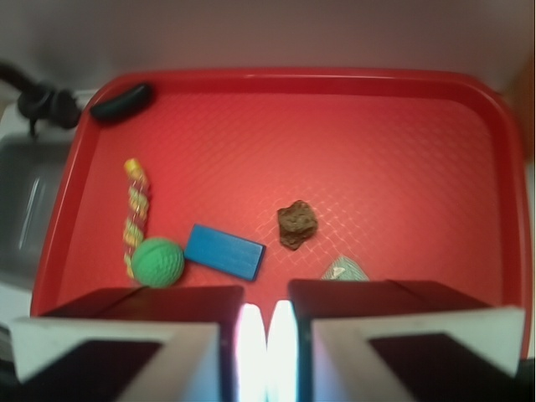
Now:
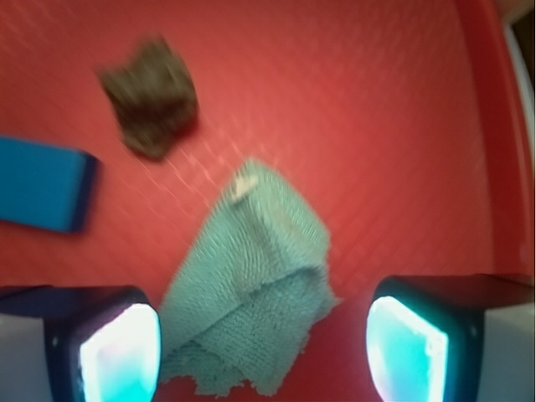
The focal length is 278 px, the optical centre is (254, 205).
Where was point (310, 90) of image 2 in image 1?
[380, 216]
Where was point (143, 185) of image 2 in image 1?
[286, 261]
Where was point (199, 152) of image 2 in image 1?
[316, 248]
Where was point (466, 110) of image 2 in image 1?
[492, 229]
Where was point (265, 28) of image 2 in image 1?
[357, 179]
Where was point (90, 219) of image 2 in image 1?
[259, 275]
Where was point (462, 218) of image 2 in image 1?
[478, 302]
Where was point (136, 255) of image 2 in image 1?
[279, 296]
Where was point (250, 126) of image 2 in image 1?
[343, 235]
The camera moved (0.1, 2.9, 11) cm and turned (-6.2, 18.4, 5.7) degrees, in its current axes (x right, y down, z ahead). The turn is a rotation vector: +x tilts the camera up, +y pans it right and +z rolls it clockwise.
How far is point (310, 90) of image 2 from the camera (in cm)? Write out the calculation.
In image 1: (380, 216)
Lens distortion: small
With the camera's turn undone = (380, 216) rotated by (6.2, -18.4, -5.7) degrees = (282, 179)
Parallax in y = 179 - 90 = 89 px
Pixels from centre = 179 - 205 = -26 px
Depth = (focal length * move down - pixels from centre * move ahead) / parallax = (278 * 2.9 - (-26) * 11) / 89 = (806.2 - (-286)) / 89 = 1092.2 / 89 = 12.3 cm
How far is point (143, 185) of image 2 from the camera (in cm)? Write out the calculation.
In image 1: (286, 261)
Lens distortion: small
With the camera's turn undone = (286, 261) rotated by (6.2, -18.4, -5.7) degrees = (200, 232)
Parallax in x = 200 - 143 = 57 px
Pixels from centre = 200 - 254 = -54 px
Depth = (focal length * move right - pixels from centre * move ahead) / parallax = (278 * 0.1 - (-54) * 11) / 57 = (27.8 - (-594)) / 57 = 621.8 / 57 = 10.9 cm
